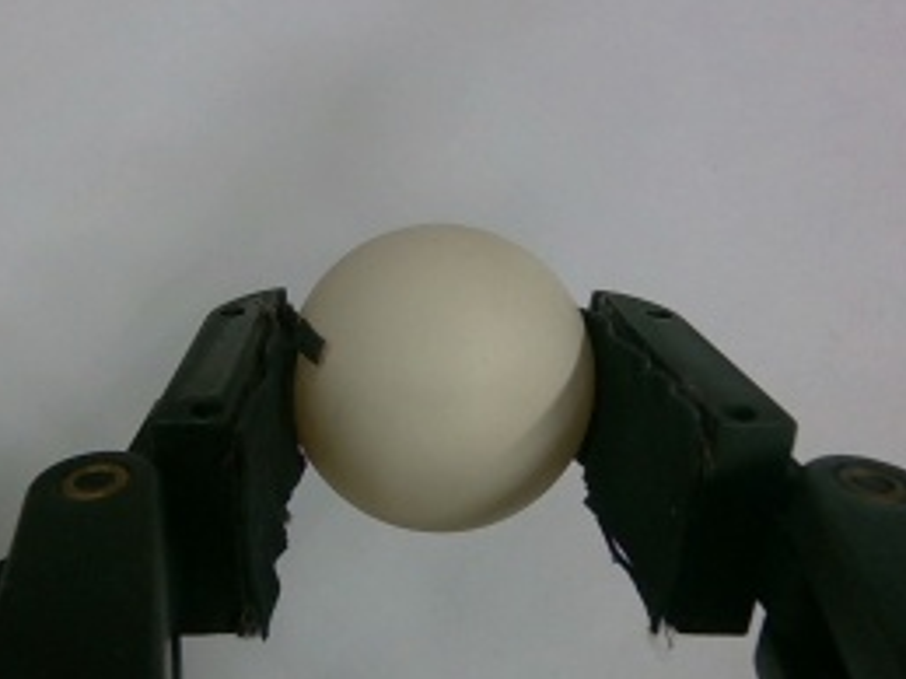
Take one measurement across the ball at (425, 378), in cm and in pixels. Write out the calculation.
Physical size ≈ 3.8 cm
Opposite edges: (295, 378), (592, 378)
Apparent size = 592 - 295 = 297 px
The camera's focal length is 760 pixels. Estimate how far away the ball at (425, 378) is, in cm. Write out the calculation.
Depth = focal length · physical size / apparent size = 760 · 3.8 / 297 = 9.7 cm
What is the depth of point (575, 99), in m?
0.24
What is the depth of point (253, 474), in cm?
8.0
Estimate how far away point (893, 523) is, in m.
0.06
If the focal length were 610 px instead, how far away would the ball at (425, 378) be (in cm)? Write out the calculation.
Depth = focal length · physical size / apparent size = 610 · 3.8 / 297 = 7.8 cm
